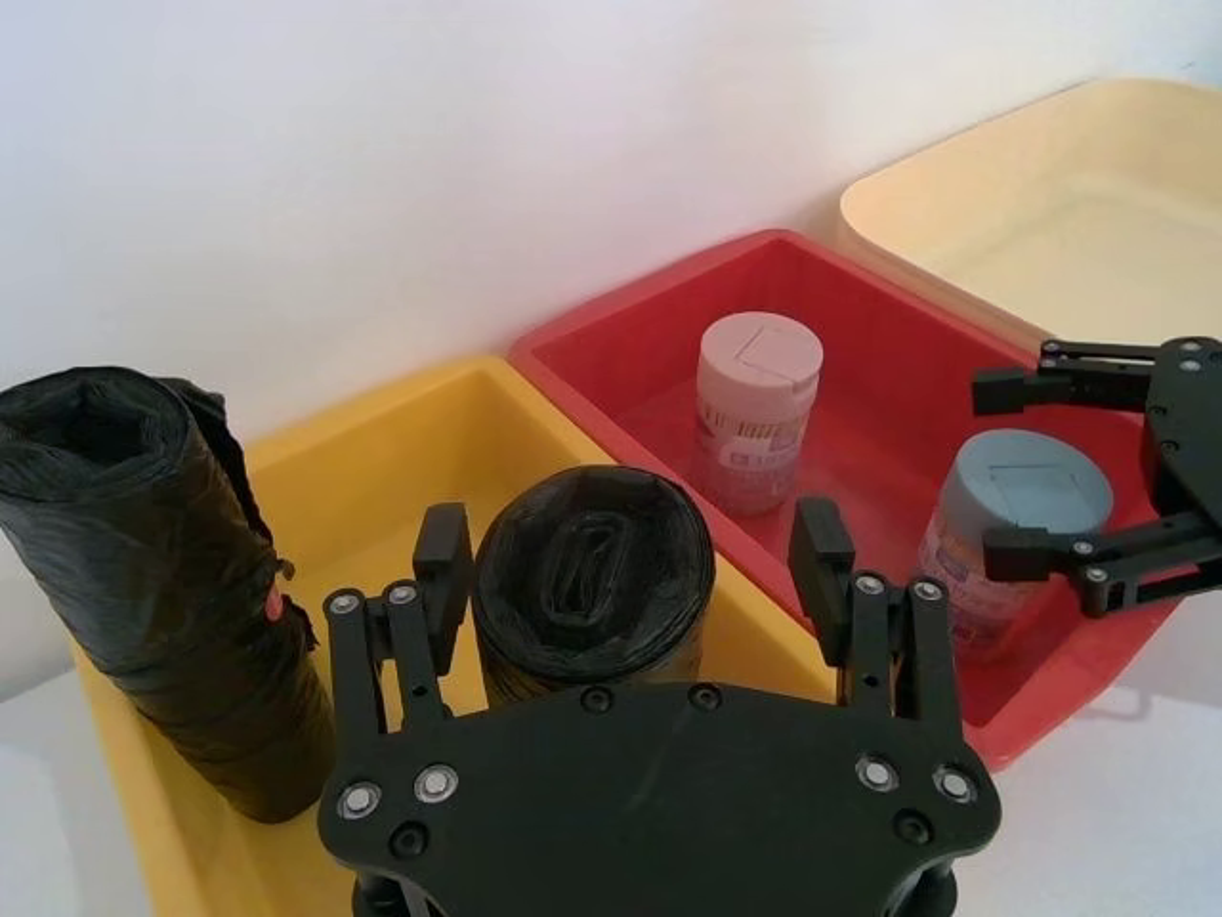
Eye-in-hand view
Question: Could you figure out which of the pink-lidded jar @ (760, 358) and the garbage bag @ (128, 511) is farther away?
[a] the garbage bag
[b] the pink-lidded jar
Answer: b

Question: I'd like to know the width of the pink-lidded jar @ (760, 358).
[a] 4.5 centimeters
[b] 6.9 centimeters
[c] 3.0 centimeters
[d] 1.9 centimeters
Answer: a

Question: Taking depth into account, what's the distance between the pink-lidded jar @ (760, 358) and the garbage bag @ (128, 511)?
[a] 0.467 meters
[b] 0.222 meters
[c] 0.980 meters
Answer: b

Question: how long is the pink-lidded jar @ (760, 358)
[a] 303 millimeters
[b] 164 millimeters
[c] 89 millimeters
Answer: c

